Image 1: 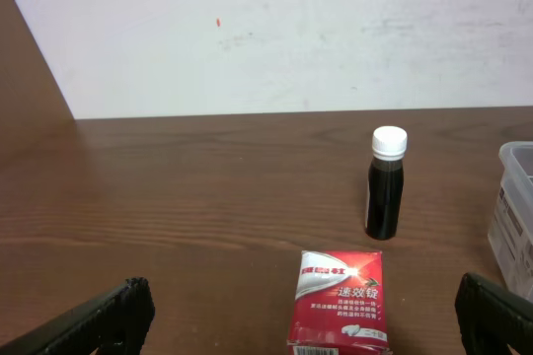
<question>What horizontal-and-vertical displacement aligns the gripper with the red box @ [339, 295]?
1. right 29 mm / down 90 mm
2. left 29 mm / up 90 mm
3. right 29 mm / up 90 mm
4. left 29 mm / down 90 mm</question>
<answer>1</answer>
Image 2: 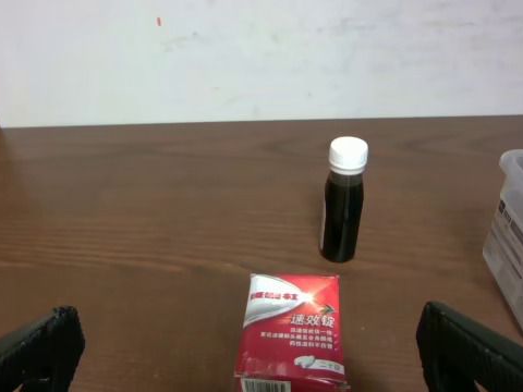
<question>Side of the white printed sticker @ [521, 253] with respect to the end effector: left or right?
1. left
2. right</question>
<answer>2</answer>
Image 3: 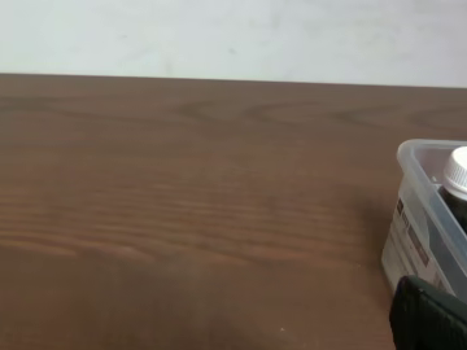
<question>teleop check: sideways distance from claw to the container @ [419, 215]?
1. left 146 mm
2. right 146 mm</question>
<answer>2</answer>
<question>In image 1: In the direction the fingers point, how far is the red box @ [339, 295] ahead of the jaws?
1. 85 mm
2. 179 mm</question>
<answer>1</answer>
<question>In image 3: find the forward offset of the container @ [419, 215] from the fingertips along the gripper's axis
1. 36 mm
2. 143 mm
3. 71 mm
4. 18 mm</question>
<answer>2</answer>
